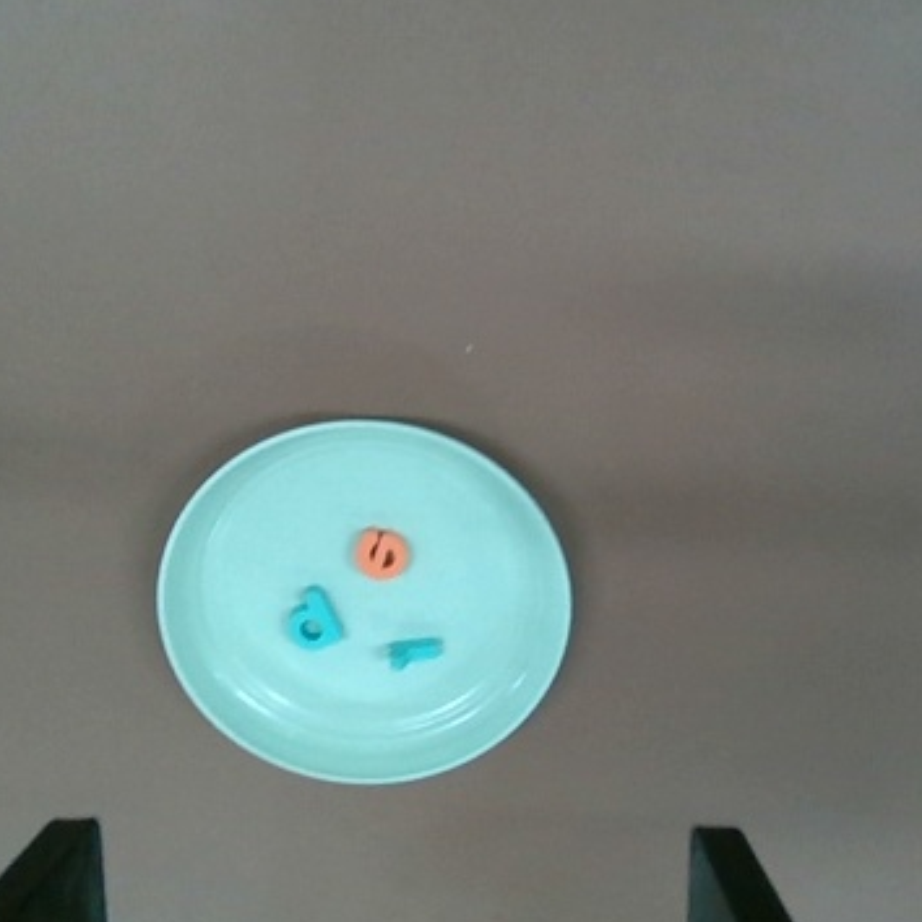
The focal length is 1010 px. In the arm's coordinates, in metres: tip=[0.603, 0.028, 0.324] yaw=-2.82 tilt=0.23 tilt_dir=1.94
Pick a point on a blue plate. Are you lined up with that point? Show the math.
Blue plate: pixel (365, 584)
Going straight down, the gripper lands at: (432, 375)
Gap right in the image ≈ -0.036 m
Gap up in the image ≈ -0.105 m
Image right, in the arm's axes = (cos(yaw), sin(yaw)) = (cos(-2.82), sin(-2.82)) = (-0.949, -0.316)
Image up, in the arm's axes = (-sin(yaw), cos(yaw)) = (0.316, -0.949)
Move = gap right * image right + gap up * image up = -0.036 * (-0.949, -0.316) + (-0.105) * (0.316, -0.949) = (0.001, 0.111) m
New position = tip + move = (0.603, 0.028) + (0.001, 0.111) = (0.604, 0.139) m
Length of the move = sqrt(0.001^2 + 0.111^2) = 0.111 m
Lined up (within 0.02 m)? 0.111 >= 0.02, so no
